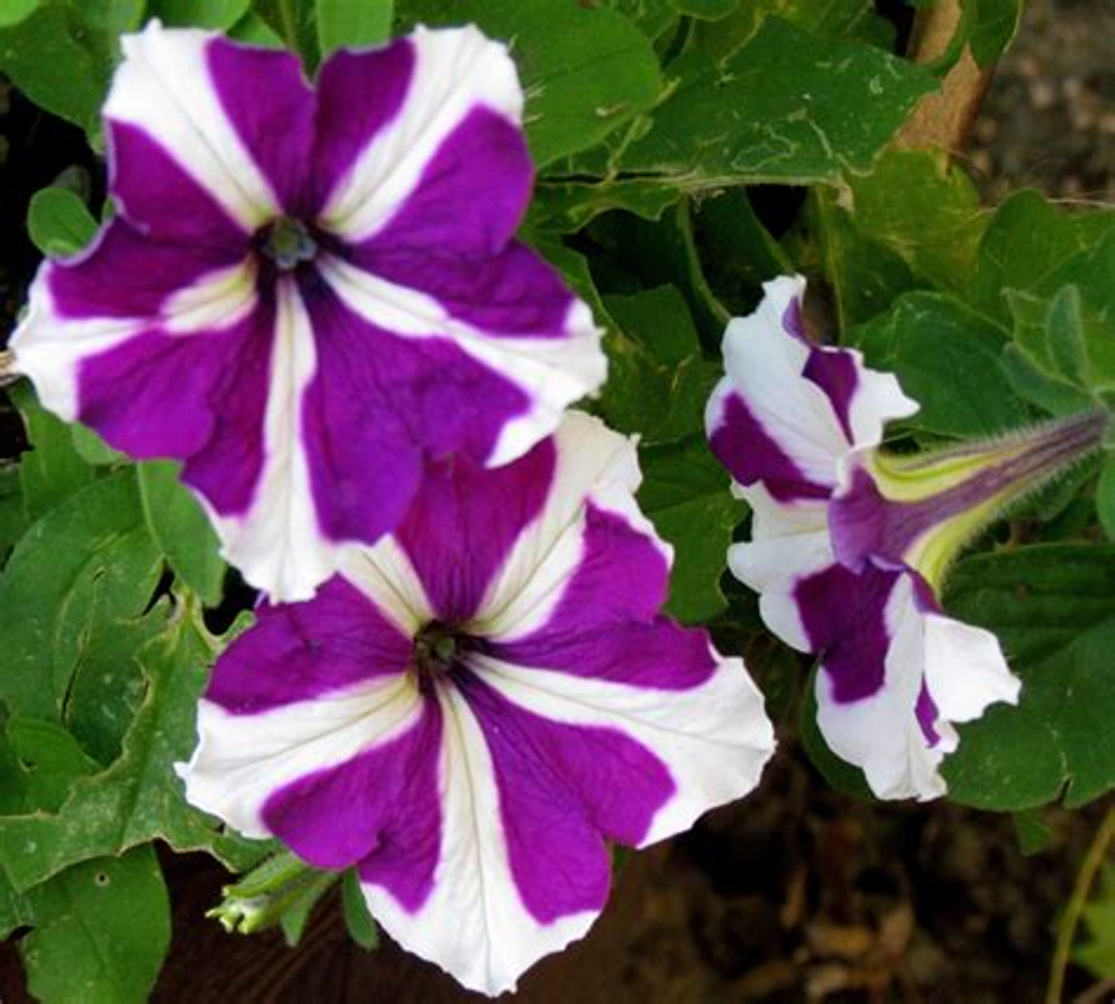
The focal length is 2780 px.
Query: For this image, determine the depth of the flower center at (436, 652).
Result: Around 12.8 inches.
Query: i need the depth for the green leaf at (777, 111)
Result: Around 15.0 inches.
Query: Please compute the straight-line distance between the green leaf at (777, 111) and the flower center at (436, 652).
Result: Around 3.9 inches.
